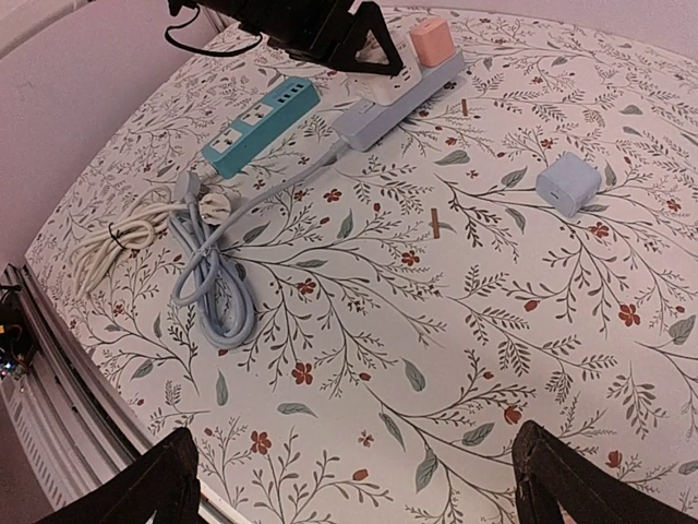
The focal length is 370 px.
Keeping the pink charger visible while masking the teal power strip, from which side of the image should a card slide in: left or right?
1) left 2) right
1)
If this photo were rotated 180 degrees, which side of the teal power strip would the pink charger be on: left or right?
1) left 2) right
1)
